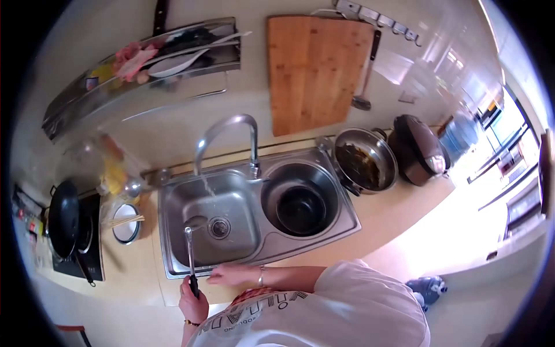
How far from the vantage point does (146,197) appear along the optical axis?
1.908ft

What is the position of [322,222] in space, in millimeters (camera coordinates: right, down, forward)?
(170, 197, 712)

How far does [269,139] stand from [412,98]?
0.873m

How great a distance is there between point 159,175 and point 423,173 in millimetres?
1177

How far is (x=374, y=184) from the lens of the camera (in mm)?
738

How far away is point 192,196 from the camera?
803 mm

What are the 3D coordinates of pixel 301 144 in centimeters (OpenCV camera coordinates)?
(9.6, -13.8, 81.8)

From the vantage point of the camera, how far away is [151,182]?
0.614 m

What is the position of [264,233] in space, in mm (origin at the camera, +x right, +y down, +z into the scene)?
(-61, 213, 618)

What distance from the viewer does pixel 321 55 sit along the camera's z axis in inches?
16.37

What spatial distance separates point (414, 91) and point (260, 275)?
5.010 feet

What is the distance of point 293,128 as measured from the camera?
0.670 m

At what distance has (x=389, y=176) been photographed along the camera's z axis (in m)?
0.739

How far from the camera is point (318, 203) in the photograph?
749 millimetres

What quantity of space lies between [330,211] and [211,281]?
21.35 inches

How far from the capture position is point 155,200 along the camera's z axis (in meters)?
0.591

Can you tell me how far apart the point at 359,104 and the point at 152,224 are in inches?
38.66
